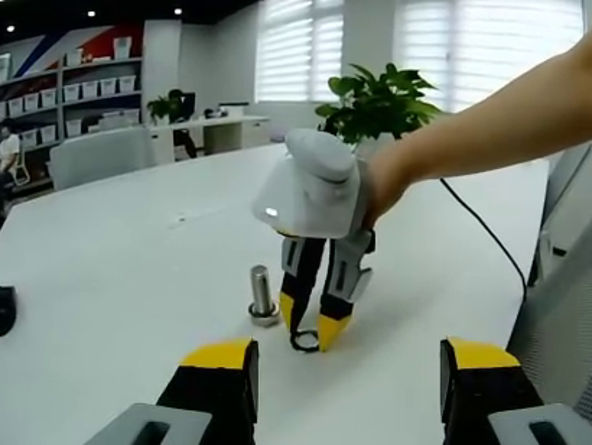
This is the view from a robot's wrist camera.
From where the picture was taken, the point at x=420, y=5 is about 198 centimeters away.
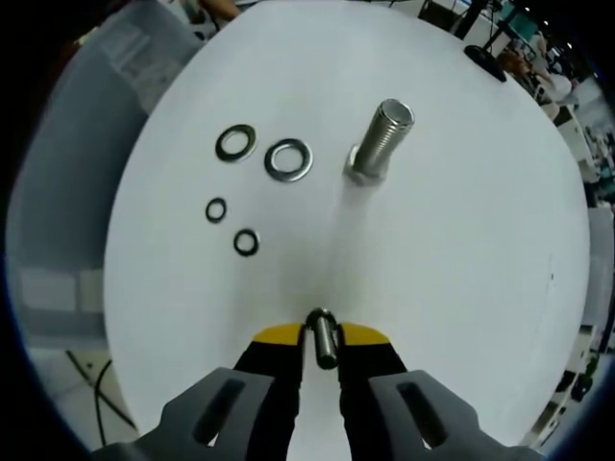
From where the picture was taken, the point at x=464, y=296 is about 13 centimeters away.
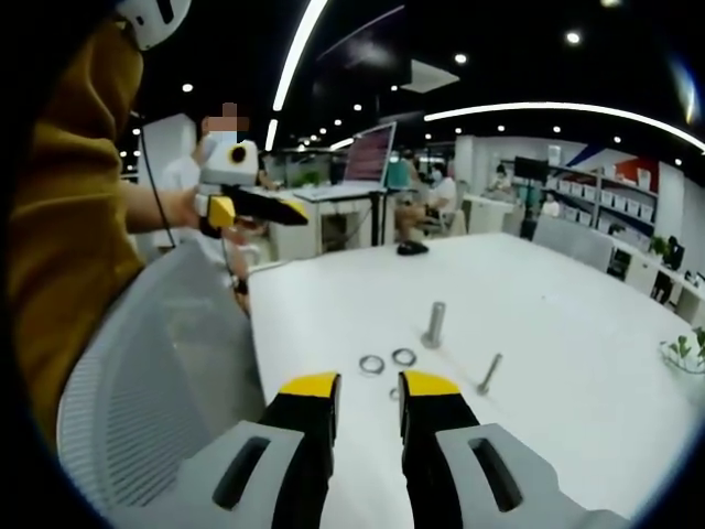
From where the picture was taken, the point at x=405, y=249 is about 68 centimeters away.
